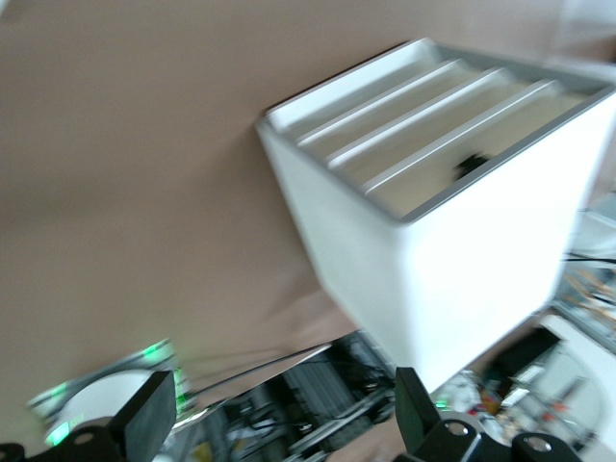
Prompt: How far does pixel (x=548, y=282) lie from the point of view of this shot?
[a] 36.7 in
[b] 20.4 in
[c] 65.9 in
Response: b

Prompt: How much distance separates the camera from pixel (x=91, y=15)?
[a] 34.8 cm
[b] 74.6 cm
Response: a

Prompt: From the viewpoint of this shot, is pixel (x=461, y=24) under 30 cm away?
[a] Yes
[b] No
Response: b

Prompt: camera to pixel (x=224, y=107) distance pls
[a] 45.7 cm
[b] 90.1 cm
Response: a

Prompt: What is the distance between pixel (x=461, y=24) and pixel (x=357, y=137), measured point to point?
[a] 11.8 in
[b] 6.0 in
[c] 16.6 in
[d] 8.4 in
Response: a

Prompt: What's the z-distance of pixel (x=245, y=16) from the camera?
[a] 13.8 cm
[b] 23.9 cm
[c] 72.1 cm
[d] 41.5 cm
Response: d

